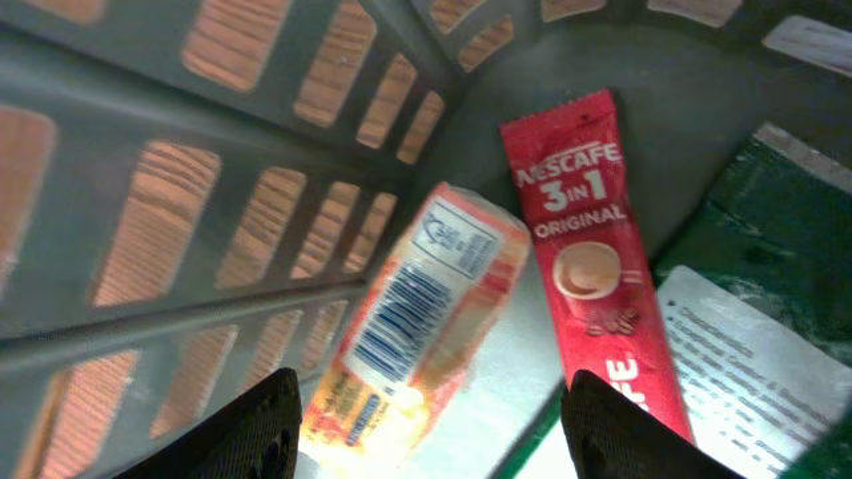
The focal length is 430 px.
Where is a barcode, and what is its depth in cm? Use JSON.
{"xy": [406, 318], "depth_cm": 10.2}
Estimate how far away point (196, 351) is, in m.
0.084
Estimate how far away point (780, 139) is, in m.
0.117
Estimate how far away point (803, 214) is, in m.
0.115
